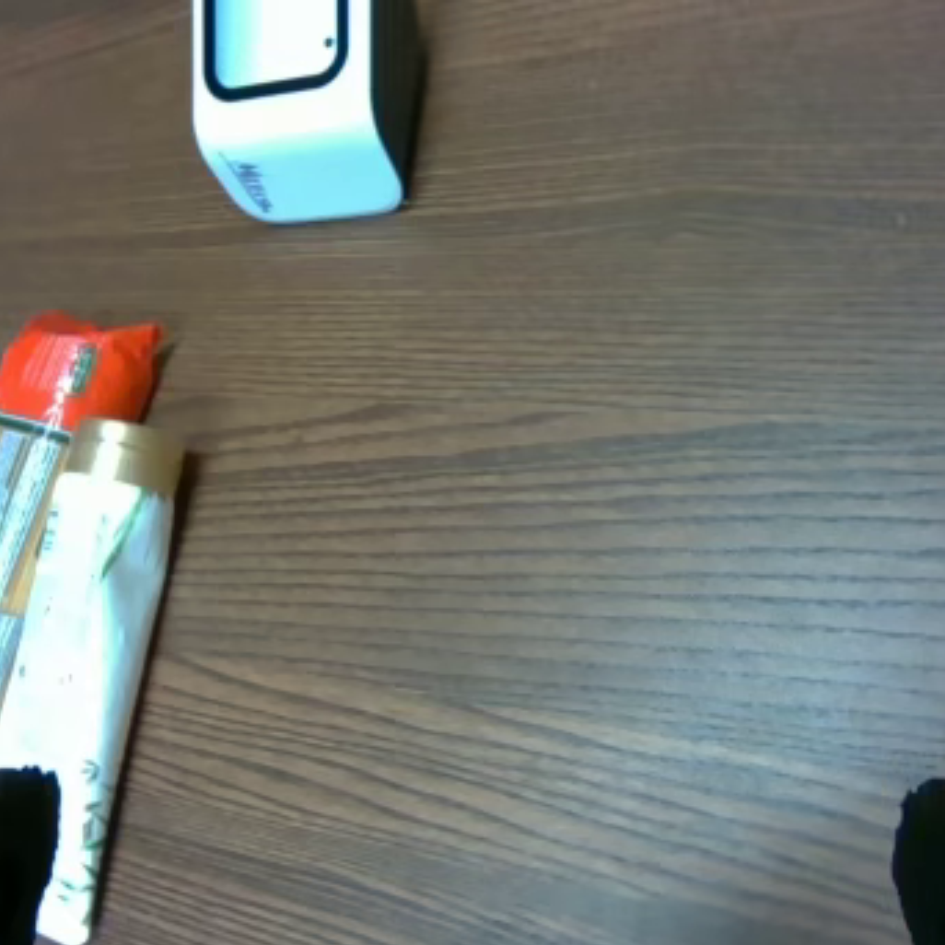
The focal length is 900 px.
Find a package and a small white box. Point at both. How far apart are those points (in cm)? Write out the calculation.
Package: pixel (106, 540), depth ≈ 37.3 cm
Small white box: pixel (308, 64), depth ≈ 37.9 cm
Gap in the image plane ≈ 21.8 cm
Depth gap = 37.9 - 37.3 = 0.6 cm
Distance = sqrt(gap in the image plane^2 + depth gap^2) = sqrt(21.8^2 + 0.6^2) = 21.8 cm
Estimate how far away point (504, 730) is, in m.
0.34
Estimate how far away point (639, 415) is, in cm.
35.6
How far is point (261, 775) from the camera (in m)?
0.36
